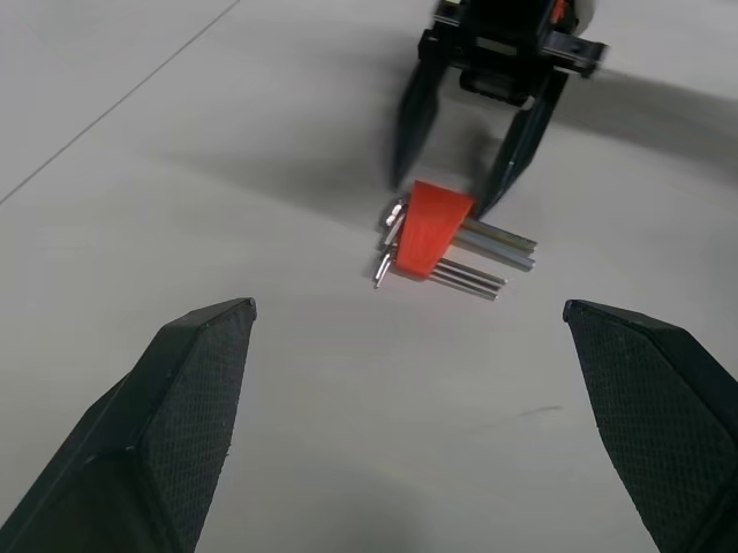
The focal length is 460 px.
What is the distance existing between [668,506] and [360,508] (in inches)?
3.09

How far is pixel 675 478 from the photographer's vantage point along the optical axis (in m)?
0.067

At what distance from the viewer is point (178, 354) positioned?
6.9 cm

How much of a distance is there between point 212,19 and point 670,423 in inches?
13.43

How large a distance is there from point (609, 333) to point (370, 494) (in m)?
0.080

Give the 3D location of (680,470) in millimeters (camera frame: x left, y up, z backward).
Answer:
(-46, -28, -66)

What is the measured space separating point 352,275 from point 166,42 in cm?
21.3

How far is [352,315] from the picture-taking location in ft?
0.581

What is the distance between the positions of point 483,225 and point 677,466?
145 millimetres

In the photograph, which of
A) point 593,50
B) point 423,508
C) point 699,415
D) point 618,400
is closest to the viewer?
point 699,415

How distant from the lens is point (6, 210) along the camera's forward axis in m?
0.198

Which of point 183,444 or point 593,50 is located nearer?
point 183,444

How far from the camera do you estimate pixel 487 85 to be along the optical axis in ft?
0.727

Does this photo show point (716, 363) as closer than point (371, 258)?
Yes

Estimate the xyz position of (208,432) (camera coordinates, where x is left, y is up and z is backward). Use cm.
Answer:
(2.7, -2.5, -7.5)

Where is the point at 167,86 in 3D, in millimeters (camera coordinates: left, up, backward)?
(115, 111, -255)

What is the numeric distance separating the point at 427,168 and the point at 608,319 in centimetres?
15.6

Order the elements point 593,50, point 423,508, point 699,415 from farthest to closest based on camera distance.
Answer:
1. point 593,50
2. point 423,508
3. point 699,415

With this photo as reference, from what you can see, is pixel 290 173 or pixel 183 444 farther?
pixel 290 173

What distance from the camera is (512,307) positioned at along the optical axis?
0.184 metres

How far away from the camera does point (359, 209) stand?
20.9cm

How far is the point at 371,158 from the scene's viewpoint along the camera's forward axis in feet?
0.746

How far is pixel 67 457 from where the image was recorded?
0.185 ft
